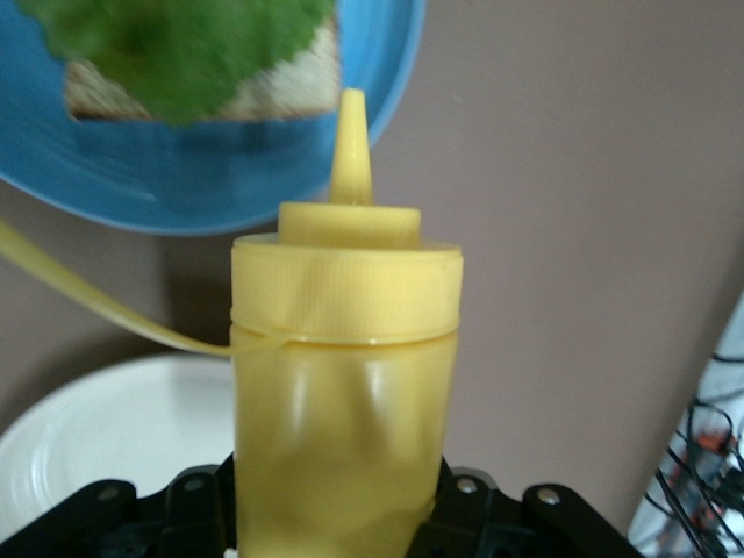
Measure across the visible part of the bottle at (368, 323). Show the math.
Physical size ≈ 5.2 cm
Opposite edges: (233, 323), (457, 323)
Size in pixels = 457 − 233 = 224 px
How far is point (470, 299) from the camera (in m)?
0.301
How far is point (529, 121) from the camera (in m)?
0.257
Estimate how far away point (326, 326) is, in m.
0.091
